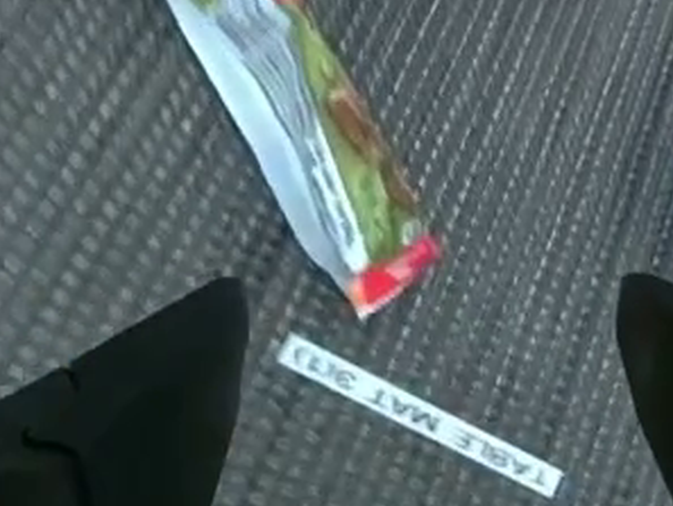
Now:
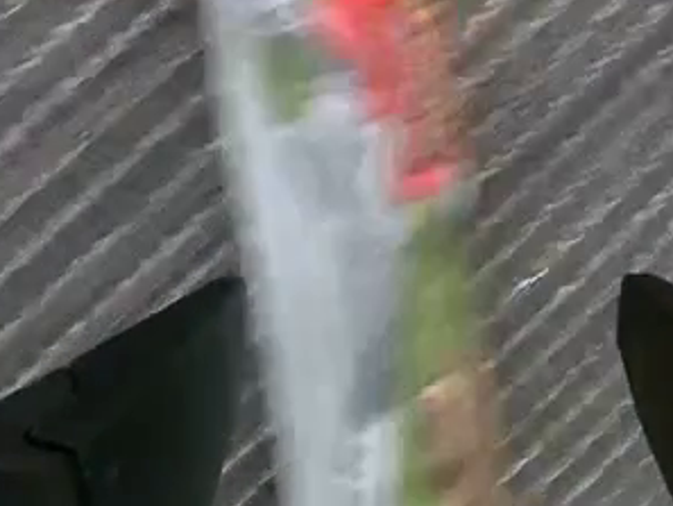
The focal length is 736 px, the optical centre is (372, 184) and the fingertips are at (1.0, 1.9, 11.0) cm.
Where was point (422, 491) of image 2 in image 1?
[353, 158]
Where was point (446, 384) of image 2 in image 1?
[336, 92]
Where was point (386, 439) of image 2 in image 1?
[319, 137]
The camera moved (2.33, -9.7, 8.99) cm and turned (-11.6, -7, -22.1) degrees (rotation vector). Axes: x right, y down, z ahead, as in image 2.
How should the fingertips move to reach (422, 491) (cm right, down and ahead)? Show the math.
In image 1: (353, 158)
Lens distortion: small
Corrected for the turn = (353, 158) rotated by (11.6, 7, 22.1) degrees = (483, 21)
Shift in y = 21 - 491 = -470 px
Pixels from centre = 21 - 184 = -163 px
Depth = (focal length · move down - pixels from centre · move ahead) / shift = (736 · (-9.7) - (-163) · 8.99) / (-470) = (-7139.2 - (-1465.37)) / (-470) = -5673.83 / (-470) = 12.1 cm
Right of the camera = (x - centre x) · depth / focal length = (422 - 372) · 12.1 / 736 = 0.8 cm
Down from the camera = (y - centre y) · depth / focal length = (491 - 184) · 12.1 / 736 = 5.0 cm
From the fingertips = (right, down, depth) - fingertips = (0.8, 5.0, 12.1) - (1.0, 1.9, 11.0) = (-0.2, 3.1, 1.1) cm
If I closed now, would that point be between the fingertips? no
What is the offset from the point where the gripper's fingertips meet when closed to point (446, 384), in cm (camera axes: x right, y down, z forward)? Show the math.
In image 1: (336, 92)
Lens distortion: small
Corrected for the turn = (336, 92) rotated by (11.6, 7, 22.1) degrees = (493, -52)
Shift in y = -52 - 384 = -436 px
Pixels from centre = -52 - 184 = -236 px
Depth = (focal length · move down - pixels from centre · move ahead) / shift = (736 · (-9.7) - (-236) · 8.99) / (-436) = (-7139.2 - (-2121.64)) / (-436) = -5017.56 / (-436) = 11.5 cm
Right of the camera = (x - centre x) · depth / focal length = (446 - 372) · 11.5 / 736 = 1.2 cm
Down from the camera = (y - centre y) · depth / focal length = (384 - 184) · 11.5 / 736 = 3.1 cm
From the fingertips = (right, down, depth) - fingertips = (1.2, 3.1, 11.5) - (1.0, 1.9, 11.0) = (0.2, 1.2, 0.5) cm
If I closed now, would that point be between the fingertips? maybe
